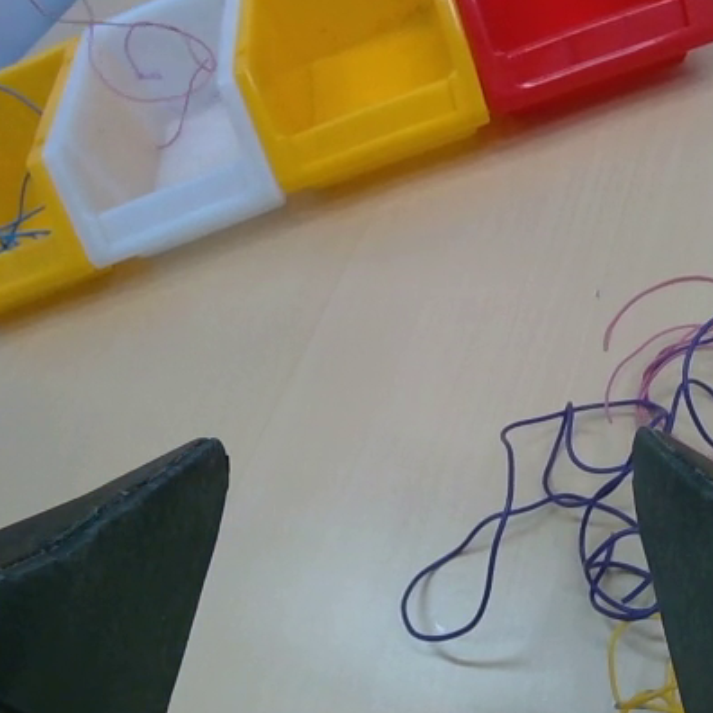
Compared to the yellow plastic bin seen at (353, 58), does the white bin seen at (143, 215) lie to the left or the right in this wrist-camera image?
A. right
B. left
B
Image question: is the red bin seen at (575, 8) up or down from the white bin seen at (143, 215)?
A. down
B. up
B
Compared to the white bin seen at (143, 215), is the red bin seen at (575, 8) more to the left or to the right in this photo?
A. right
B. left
A
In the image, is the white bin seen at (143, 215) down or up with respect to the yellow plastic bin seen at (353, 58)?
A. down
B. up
A
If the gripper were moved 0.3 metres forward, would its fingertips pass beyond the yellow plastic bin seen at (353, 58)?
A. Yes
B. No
B
